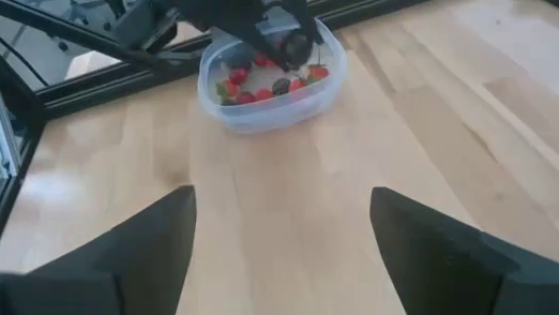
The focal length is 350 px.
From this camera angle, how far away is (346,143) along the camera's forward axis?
0.37 metres

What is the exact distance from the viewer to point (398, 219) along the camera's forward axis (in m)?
0.09

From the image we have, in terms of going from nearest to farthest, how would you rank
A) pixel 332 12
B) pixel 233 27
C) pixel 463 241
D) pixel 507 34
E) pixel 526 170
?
1. pixel 463 241
2. pixel 233 27
3. pixel 526 170
4. pixel 507 34
5. pixel 332 12

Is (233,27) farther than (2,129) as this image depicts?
No

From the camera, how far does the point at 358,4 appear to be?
1.712ft

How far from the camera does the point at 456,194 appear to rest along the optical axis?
30.7 centimetres

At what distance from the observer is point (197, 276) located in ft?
1.00

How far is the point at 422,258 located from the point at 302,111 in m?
0.31

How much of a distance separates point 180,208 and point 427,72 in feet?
1.32

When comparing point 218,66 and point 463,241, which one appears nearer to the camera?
point 463,241

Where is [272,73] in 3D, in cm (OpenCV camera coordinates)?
(-1.0, -11.6, 47.3)

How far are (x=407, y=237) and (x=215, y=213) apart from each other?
27.8 cm

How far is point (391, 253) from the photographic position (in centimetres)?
9.6

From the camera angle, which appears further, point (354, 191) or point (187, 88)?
point (187, 88)

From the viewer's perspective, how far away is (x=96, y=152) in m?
0.45

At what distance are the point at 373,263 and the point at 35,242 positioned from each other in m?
0.36

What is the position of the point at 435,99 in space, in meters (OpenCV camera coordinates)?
(0.170, -0.064, 0.386)

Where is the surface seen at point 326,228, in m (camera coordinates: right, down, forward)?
(0.041, 0.063, 0.312)

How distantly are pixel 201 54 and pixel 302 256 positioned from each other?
35.6 centimetres

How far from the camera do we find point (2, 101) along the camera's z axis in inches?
18.36

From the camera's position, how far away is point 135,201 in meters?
0.38

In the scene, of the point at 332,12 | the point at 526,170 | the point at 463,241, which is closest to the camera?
the point at 463,241

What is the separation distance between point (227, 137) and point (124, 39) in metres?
0.20
